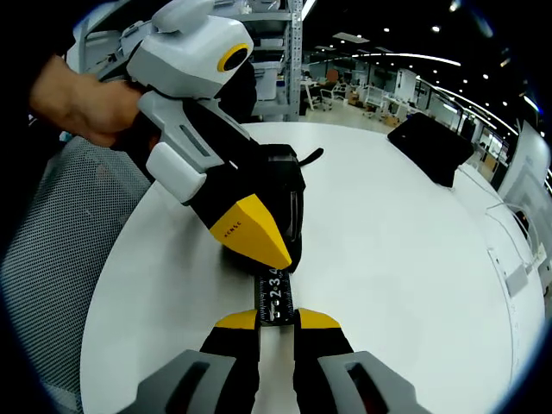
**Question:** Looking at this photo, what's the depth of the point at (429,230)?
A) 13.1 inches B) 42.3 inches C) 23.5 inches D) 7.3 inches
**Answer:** D) 7.3 inches

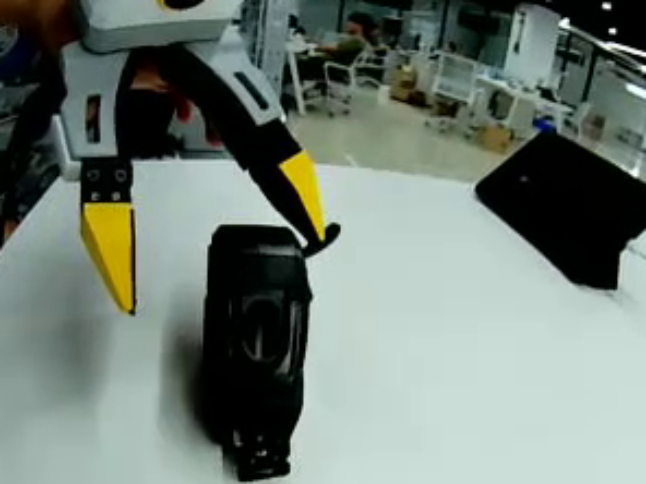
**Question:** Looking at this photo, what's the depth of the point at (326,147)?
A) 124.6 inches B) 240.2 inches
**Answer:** A) 124.6 inches

